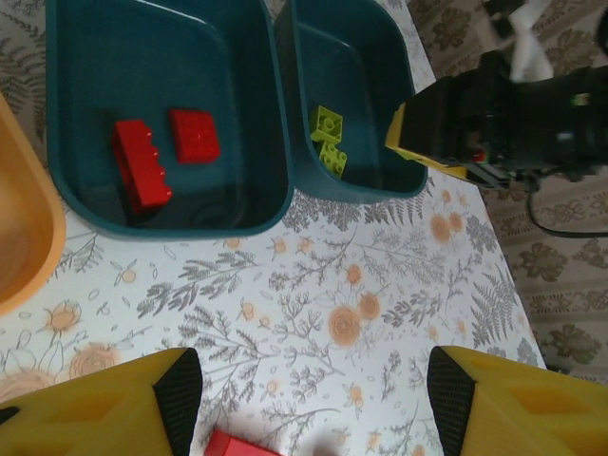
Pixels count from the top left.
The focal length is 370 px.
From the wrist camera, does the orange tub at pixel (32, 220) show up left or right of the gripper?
left

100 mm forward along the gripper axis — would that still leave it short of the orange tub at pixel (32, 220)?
yes

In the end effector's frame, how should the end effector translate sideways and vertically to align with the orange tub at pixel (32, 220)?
left: 178 mm; down: 26 mm

